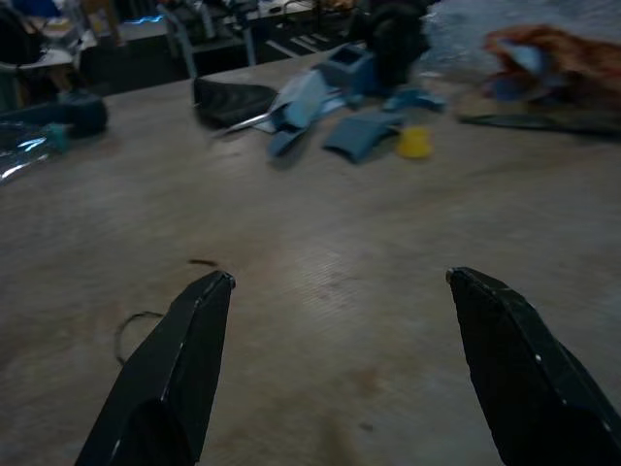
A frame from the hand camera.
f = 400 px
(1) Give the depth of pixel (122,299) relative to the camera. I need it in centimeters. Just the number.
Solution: 23.6
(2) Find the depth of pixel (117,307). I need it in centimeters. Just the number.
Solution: 23.1
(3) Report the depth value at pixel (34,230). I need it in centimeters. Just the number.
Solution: 30.0
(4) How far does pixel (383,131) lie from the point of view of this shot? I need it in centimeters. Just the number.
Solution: 36.9
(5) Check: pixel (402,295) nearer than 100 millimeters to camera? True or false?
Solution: False.
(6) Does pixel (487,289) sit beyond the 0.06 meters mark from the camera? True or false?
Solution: True.
